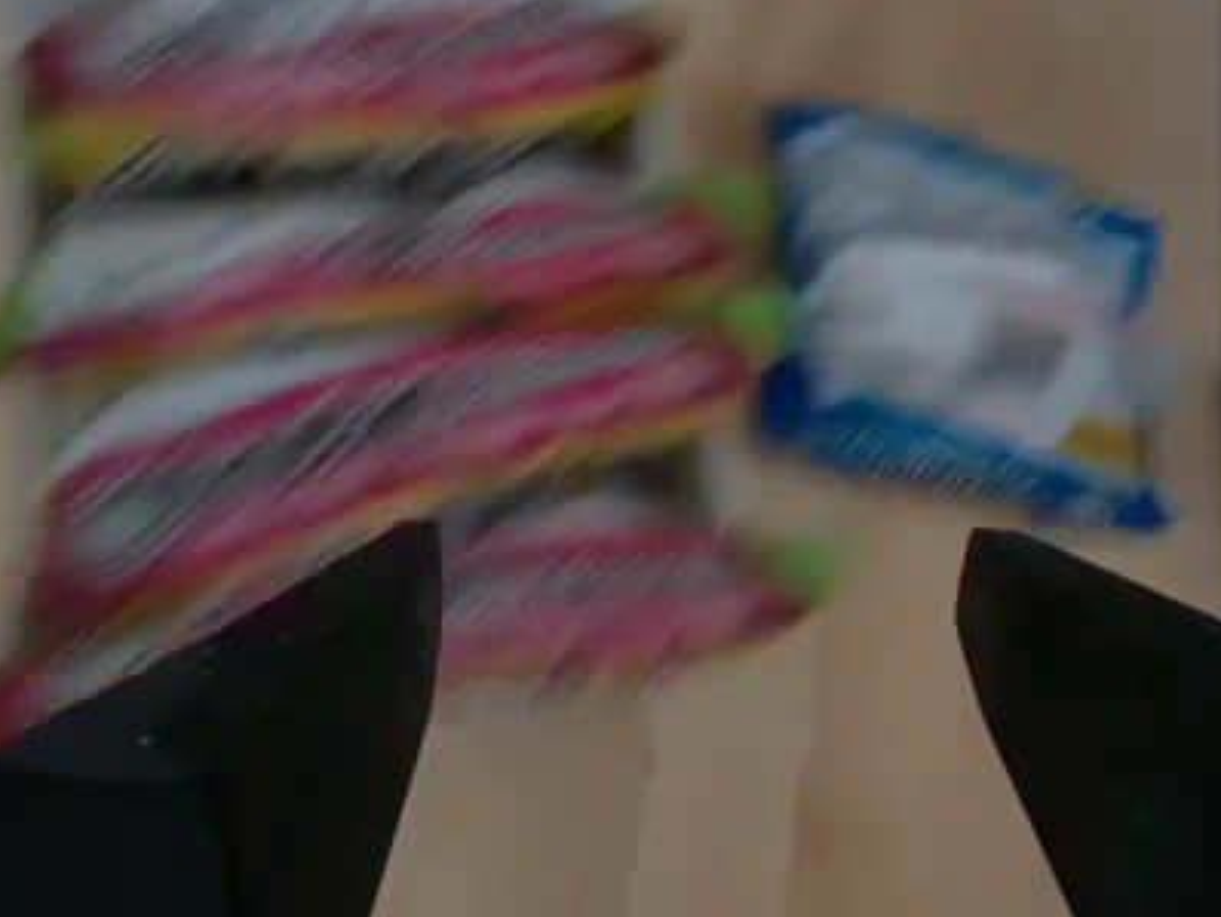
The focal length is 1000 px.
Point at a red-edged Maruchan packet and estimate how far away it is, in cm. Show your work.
Pixel: (262, 455)
Edge pixels: (43, 530), (680, 326)
Span in pixels = √((680 - 43)² + (530 - 326)²) = 669 px
Actual span ≈ 11.3 cm
Distance from the camera = focal length × actual span / span in pixels = 1000 × 11.3 / 669 = 16.9 cm
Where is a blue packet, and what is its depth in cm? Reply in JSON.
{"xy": [882, 179], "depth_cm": 30.4}
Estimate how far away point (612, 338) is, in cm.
18.5
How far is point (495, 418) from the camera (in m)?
0.18
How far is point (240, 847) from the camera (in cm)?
6.2
